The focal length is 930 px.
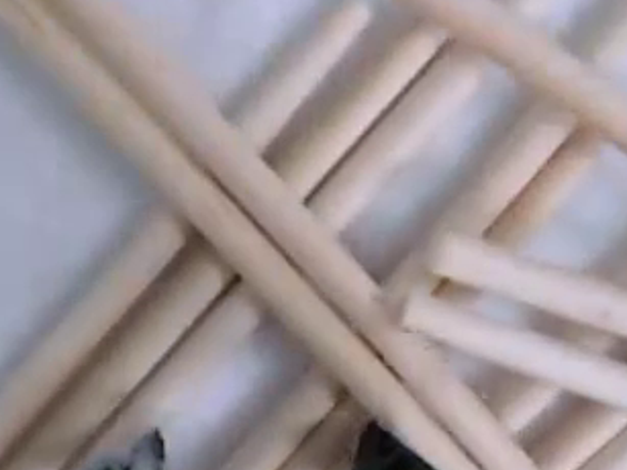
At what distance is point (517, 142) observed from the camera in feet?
0.480

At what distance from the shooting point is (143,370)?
0.141 metres

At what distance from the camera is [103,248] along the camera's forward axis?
0.135m

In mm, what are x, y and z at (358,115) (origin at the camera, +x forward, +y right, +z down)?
(139, 6, -17)

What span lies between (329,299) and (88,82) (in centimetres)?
4.7

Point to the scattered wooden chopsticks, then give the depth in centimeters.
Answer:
(262,240), 13.6 centimeters

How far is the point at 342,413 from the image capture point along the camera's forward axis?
0.149 m

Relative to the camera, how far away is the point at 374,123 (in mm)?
142

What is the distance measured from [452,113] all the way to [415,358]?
3.7 cm

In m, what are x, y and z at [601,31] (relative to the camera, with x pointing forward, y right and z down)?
(0.146, 0.042, -0.030)

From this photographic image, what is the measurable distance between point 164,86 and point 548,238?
6.7cm

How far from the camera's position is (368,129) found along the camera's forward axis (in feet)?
0.468

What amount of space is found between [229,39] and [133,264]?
3.5 cm

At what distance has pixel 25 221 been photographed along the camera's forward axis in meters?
0.132

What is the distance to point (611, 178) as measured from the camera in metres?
0.153
